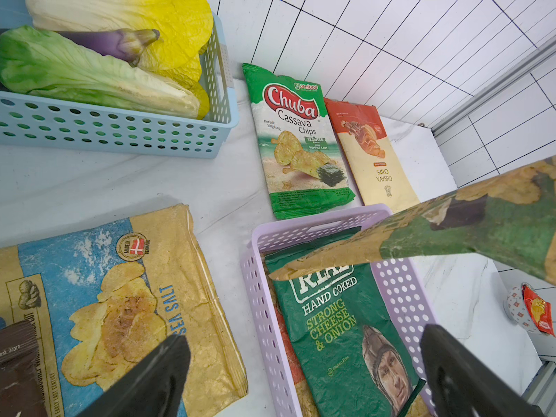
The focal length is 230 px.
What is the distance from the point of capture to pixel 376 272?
1.283 ft

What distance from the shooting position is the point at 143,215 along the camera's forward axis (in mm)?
274

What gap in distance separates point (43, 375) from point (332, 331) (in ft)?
0.92

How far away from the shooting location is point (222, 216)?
335mm

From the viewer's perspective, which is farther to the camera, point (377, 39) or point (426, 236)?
point (377, 39)

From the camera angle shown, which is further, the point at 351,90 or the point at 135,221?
the point at 351,90

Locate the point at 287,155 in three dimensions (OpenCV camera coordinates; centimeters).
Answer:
(1.9, -8.9, 42.2)

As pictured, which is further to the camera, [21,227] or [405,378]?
[405,378]

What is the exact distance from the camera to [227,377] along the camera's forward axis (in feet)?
0.80

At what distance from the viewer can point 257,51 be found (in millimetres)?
419

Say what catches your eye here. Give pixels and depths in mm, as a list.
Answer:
- green Chuba bag (299,144): 448 mm
- orange-cream cassava bag (368,155): 530 mm

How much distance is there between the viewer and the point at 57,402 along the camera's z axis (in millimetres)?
196

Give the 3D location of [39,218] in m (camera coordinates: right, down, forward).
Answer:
(-0.239, 0.010, 0.250)

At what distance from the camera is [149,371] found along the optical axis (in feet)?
0.23

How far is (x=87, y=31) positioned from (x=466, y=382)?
396 mm

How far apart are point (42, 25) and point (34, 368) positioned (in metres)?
0.31

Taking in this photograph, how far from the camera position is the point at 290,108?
1.518 feet

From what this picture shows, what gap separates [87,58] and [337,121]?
419mm
